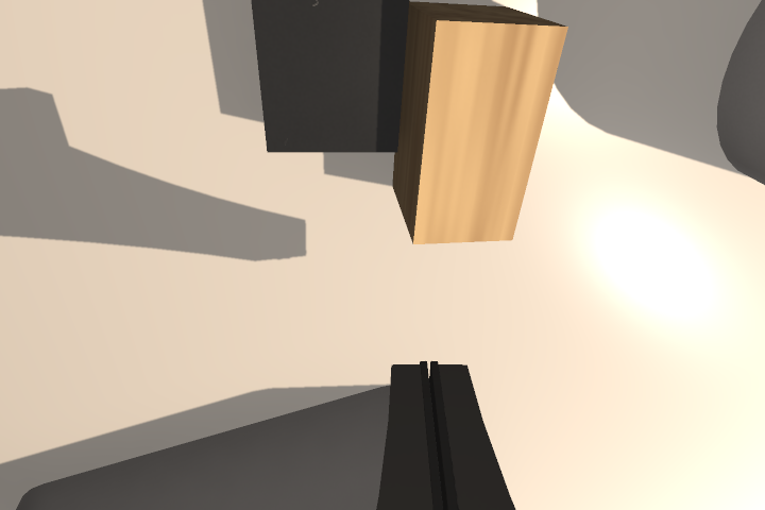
Operator: What's the forward offset of the block at (471, 118) from the fingertips along the tool axis in centimeters? Reply in plain English.
Robot: About 1.7 centimeters.
Operator: How far is the spot at (682, 359) in front of your fingers, counting only the direction they point in centimeters? Reply in plain English.
Robot: Still 8.5 centimeters.
Operator: As seen by the hand camera, should the hand move up or down to line up on the spot at (31, 200)? Reply in plain English.
Robot: Nudge it up.
Operator: The block at (471, 118), left or right of the fingertips, and how much in centimeters? Reply in plain English.
Robot: About 0.8 centimeters to the right.
Operator: How far ahead of the fingertips is the spot at (31, 200), measured along the gripper's pointing direction in centimeters? Reply in plain English.
Robot: Roughly 3.4 centimeters.
